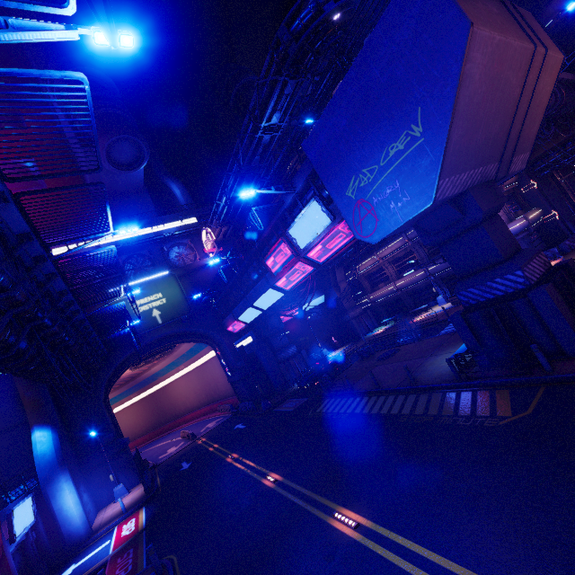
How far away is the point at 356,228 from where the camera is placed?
1345 centimetres

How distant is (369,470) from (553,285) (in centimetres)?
1015

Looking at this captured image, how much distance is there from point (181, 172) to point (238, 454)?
2132 inches

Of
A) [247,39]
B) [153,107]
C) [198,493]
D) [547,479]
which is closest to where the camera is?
[547,479]

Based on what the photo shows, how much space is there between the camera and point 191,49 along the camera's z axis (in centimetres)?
5297

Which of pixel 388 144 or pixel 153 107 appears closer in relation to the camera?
pixel 388 144

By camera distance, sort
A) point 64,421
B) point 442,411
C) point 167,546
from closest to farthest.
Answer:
point 442,411
point 167,546
point 64,421

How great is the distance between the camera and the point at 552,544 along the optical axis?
5.57m

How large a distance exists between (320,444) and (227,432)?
16.4 metres

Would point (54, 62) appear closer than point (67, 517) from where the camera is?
No

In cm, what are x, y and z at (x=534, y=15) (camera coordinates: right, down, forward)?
(1168, -1287, 1362)

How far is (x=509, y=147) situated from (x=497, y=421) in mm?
11951

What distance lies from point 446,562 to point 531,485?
278 centimetres

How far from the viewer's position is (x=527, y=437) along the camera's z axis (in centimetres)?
840

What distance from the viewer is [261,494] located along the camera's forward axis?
1321 centimetres

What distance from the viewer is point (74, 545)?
18625 mm

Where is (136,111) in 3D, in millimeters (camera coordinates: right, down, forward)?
(-30705, -35625, 58312)

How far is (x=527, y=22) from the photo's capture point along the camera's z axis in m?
11.9

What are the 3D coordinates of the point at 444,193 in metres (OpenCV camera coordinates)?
(5.87, -3.52, 10.77)

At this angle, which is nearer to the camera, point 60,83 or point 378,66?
point 378,66

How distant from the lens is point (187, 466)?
2408 centimetres

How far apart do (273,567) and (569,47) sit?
139 feet

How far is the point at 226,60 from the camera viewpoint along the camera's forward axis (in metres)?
55.8
